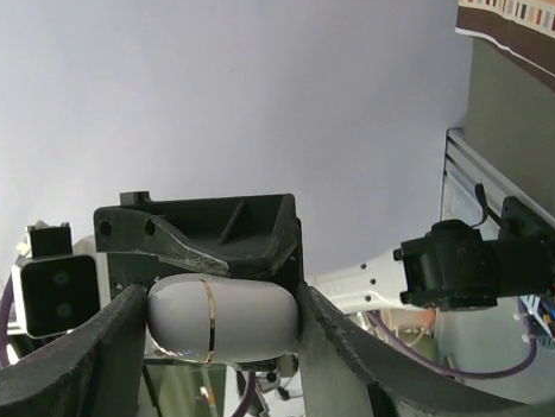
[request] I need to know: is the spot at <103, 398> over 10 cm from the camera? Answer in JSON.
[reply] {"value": false}
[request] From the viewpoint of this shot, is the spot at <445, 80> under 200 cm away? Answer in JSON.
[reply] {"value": true}
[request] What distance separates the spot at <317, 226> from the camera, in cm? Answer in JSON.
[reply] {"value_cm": 81}
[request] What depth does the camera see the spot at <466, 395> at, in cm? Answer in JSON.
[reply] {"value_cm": 7}
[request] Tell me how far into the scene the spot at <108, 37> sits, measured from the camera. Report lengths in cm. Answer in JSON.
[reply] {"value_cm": 65}
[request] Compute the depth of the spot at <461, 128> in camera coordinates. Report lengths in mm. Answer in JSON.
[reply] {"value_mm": 744}
